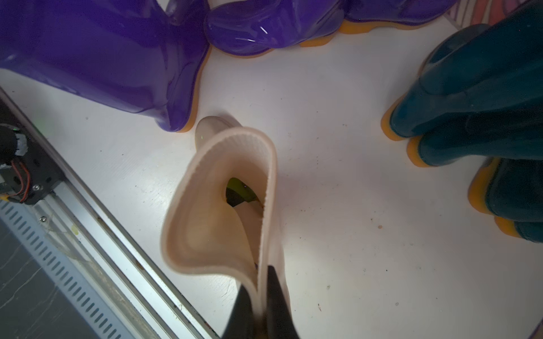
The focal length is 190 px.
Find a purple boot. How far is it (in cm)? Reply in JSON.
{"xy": [249, 27], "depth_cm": 31.4}
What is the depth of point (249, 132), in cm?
8.8
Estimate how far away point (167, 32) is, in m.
0.247
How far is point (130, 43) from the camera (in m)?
0.173
